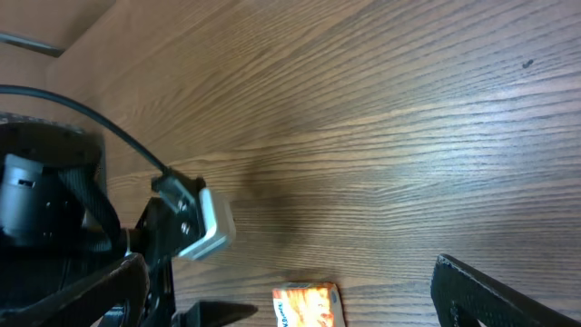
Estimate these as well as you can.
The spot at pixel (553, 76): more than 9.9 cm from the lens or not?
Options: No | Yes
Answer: Yes
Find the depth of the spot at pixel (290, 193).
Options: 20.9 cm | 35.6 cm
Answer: 35.6 cm
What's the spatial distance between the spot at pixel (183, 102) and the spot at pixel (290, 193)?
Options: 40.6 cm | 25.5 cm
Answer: 25.5 cm
